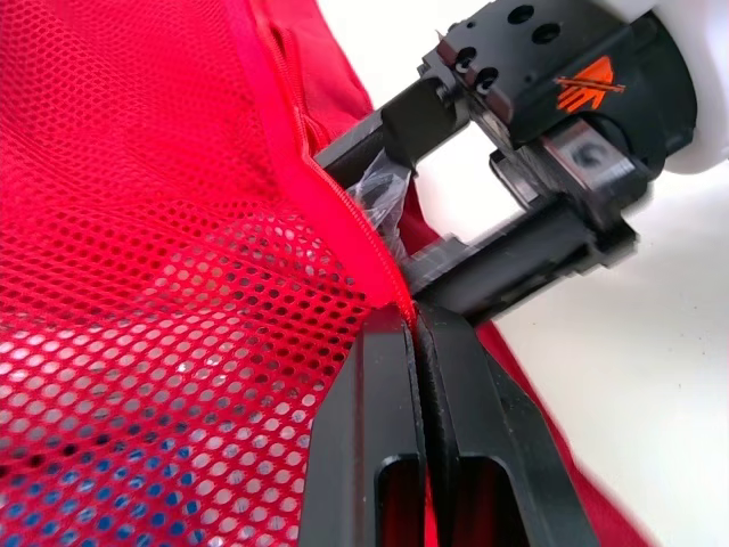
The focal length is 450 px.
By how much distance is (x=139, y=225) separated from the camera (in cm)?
13.0

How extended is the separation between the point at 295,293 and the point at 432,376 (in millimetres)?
56

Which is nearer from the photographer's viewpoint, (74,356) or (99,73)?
(74,356)

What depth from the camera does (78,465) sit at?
0.311 ft

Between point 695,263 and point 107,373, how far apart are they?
8.44 inches

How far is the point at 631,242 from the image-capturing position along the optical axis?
100 mm

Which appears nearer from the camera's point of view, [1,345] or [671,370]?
[1,345]

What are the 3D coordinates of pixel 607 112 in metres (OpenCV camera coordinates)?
(0.053, -0.036, 0.098)

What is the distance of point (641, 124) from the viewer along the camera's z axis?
0.100 m

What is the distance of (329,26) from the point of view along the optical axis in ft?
0.803

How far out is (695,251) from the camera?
18.7 centimetres

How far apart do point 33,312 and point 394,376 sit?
0.098m

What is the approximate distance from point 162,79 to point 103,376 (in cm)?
11.3

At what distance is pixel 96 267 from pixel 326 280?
0.064 m

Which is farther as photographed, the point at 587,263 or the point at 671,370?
the point at 671,370

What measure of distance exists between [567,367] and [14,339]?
161mm

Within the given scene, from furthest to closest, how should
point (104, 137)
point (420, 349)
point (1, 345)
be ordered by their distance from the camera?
1. point (104, 137)
2. point (1, 345)
3. point (420, 349)

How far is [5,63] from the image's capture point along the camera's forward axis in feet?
0.518

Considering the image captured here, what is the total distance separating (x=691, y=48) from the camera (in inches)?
3.63

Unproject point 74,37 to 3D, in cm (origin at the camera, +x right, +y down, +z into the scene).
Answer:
(-11.0, -9.0, 16.6)

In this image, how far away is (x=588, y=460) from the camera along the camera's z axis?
13.7cm

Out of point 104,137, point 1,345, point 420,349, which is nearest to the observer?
point 420,349

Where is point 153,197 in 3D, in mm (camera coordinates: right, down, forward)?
(-66, -24, 139)
